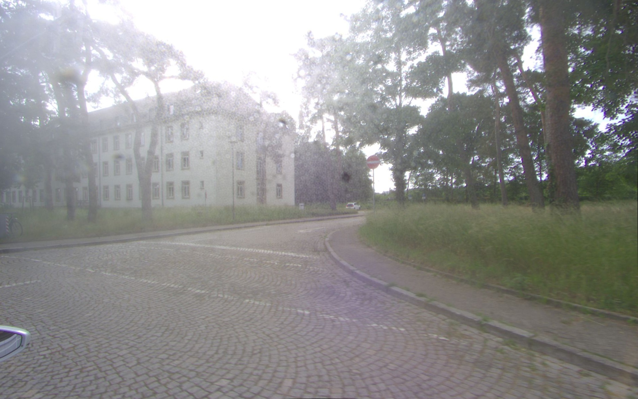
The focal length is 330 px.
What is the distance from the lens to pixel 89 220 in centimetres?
2013

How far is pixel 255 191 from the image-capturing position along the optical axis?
1753 inches

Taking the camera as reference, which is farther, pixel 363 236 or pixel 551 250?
pixel 363 236

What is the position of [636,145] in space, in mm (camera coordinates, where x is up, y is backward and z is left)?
(2409, -13512, -13143)

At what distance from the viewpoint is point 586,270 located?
4.91 m

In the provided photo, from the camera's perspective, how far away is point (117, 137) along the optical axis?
48.6 metres

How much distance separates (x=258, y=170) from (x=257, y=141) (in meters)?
3.88

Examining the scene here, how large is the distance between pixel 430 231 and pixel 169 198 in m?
41.0

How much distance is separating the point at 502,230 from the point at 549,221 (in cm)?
82

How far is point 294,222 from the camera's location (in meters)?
25.3

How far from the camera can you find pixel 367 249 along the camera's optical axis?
10101mm

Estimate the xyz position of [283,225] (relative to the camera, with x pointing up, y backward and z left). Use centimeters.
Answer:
(-125, -2144, 233)

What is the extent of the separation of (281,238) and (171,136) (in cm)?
3457

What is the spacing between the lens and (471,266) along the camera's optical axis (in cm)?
616

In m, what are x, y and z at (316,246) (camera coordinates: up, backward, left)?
(-1.45, -11.91, 0.11)

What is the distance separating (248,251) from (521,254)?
7563 mm

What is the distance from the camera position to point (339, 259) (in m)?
8.52

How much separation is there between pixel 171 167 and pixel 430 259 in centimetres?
4167

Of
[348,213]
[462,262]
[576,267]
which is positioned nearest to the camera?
[576,267]

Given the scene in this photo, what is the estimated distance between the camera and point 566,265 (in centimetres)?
511

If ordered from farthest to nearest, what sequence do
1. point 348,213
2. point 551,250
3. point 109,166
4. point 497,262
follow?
point 109,166 > point 348,213 > point 497,262 > point 551,250

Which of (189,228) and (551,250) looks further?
(189,228)

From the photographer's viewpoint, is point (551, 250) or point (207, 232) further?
point (207, 232)
